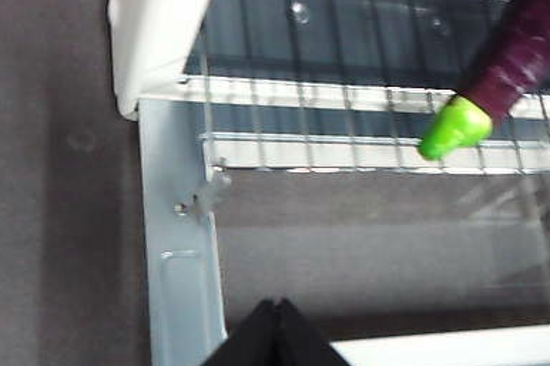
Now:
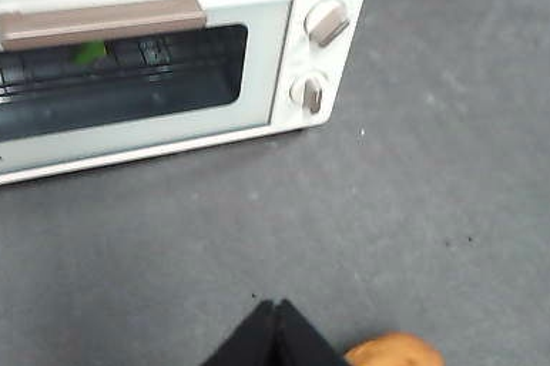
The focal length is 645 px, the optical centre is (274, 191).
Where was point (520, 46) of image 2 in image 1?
out of view
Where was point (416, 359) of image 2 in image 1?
out of view
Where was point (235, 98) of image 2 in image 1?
out of view
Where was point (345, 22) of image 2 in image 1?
out of view
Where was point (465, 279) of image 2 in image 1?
out of view
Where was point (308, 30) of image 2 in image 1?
out of view
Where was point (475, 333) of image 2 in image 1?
out of view
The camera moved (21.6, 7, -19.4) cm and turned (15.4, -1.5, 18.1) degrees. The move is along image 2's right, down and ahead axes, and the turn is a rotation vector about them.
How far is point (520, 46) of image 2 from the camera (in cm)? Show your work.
Same point in image 1: out of view, so can't triangulate
Depth by eye ~ 81.2 cm
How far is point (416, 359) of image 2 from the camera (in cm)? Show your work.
Same point in image 1: out of view, so can't triangulate
Depth by eye ~ 45.7 cm
